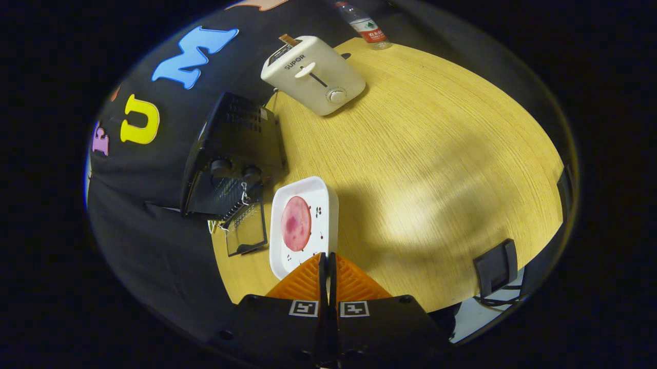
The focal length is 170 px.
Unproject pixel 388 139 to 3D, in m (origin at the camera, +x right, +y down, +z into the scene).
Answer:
(0.081, -0.078, 0.223)

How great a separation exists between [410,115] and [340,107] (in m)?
0.147

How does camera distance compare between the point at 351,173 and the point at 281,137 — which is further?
the point at 281,137

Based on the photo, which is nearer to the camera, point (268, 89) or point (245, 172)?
point (245, 172)

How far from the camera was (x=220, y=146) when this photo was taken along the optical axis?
21.2 centimetres

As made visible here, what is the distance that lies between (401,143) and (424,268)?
0.620ft

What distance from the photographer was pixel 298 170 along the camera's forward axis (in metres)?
0.314

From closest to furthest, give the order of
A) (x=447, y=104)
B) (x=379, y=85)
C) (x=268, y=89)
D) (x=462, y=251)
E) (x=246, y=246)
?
(x=462, y=251), (x=447, y=104), (x=379, y=85), (x=246, y=246), (x=268, y=89)

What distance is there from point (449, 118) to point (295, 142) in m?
0.303

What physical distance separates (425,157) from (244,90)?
2.246ft

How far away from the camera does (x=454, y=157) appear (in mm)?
161

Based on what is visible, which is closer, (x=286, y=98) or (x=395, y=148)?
(x=395, y=148)

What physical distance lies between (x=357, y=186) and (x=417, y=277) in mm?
164

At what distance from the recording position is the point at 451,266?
0.125 m

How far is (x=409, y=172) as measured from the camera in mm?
194

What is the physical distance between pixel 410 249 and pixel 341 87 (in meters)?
0.292

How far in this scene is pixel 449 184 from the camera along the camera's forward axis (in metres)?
0.159

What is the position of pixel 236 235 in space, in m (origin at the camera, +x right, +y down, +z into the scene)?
(-0.287, 0.168, 0.411)

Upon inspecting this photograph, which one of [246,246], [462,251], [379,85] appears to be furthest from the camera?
[246,246]

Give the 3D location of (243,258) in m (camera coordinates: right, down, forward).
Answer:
(-0.260, 0.240, 0.383)

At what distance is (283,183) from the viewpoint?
332 mm

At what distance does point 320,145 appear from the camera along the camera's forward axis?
0.296m

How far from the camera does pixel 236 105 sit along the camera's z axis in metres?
0.284
